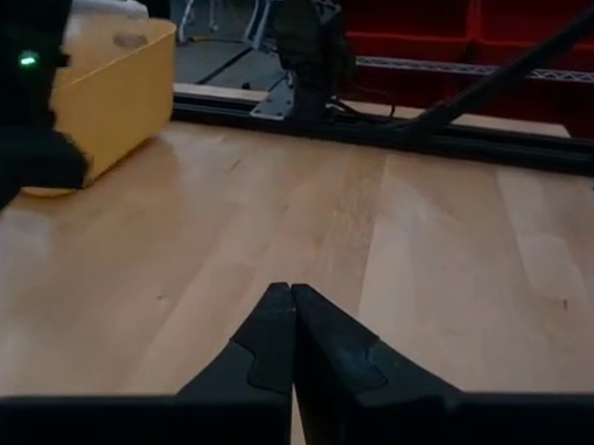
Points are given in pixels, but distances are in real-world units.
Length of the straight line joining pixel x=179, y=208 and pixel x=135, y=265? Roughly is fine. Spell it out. ten centimetres
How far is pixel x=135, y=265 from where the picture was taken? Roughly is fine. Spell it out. thirty-six centimetres
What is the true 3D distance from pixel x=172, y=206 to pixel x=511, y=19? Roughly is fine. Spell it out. one hundred seventy-nine centimetres
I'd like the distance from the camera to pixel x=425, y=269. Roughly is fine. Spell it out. thirty-nine centimetres
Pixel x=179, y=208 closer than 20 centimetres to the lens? no
